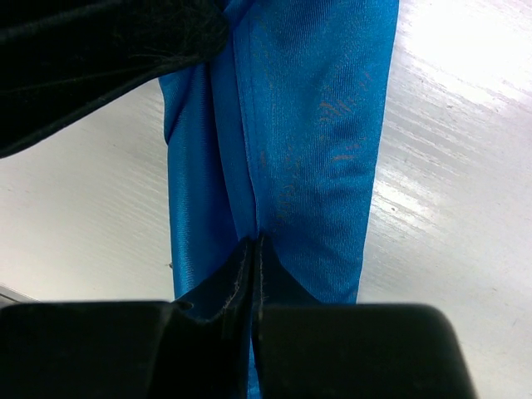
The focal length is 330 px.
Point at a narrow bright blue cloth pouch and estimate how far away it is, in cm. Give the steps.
Position in the image: (274, 124)
Opposite edges: (168, 143), (377, 151)
Size in the image = √((377 − 168)² + (151 − 143)²) = 209 px
Real size ≈ 8.9 cm
Distance from the camera = focal length × real size / size in the image = 330 × 8.9 / 209 = 14.1 cm
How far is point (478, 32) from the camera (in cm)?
11.5
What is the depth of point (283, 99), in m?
0.130
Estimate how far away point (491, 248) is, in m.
0.148
